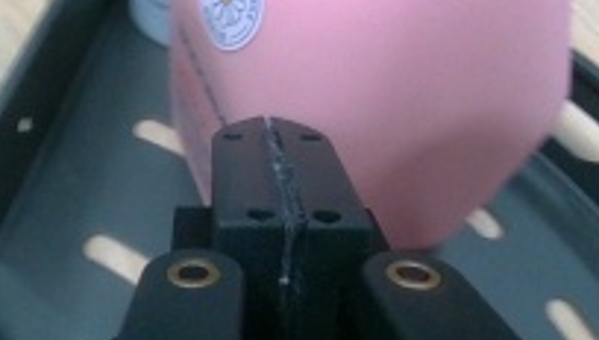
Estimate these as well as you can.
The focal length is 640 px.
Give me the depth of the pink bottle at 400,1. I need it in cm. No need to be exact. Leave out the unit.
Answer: 11
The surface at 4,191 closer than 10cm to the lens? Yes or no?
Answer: no
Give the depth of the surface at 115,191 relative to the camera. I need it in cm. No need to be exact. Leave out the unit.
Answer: 17
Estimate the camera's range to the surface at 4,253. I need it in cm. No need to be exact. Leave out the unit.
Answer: 16
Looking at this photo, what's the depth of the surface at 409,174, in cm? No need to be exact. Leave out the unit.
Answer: 11
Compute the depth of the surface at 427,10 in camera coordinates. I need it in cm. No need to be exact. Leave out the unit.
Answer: 11
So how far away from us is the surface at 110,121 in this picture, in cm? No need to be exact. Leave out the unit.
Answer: 19
